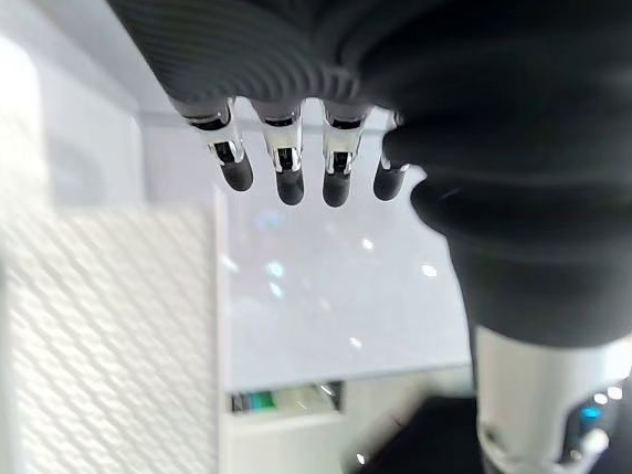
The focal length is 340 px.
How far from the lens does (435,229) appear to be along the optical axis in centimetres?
8.0

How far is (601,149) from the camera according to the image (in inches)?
1.98

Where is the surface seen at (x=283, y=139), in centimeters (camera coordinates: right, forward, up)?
(-1.4, 15.5, 4.3)

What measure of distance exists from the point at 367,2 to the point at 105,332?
282mm

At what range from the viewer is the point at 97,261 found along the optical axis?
0.808 feet

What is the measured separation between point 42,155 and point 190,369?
0.211 meters

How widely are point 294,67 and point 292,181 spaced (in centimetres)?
10.5

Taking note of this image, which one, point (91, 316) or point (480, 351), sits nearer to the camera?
point (480, 351)

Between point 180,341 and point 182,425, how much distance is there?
0.259 feet

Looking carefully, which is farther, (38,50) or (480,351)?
(38,50)

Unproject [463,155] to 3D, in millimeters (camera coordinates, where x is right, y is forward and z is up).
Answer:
(26, 61, 14)

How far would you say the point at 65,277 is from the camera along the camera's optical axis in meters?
0.243

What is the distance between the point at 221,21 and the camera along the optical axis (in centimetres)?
6.7

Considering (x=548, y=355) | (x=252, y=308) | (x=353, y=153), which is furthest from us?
(x=252, y=308)

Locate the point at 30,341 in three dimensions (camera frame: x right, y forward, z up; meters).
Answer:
(-0.202, 0.245, -0.075)

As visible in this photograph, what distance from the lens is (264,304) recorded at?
32.26 inches

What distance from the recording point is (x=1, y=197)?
0.232m

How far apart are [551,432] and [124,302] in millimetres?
264

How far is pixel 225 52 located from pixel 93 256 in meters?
0.225

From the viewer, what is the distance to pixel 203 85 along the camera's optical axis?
0.091m

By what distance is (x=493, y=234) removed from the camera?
0.067m

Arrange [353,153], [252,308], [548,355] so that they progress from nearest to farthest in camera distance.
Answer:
[548,355] < [353,153] < [252,308]

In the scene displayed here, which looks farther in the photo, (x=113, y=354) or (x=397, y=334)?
(x=397, y=334)
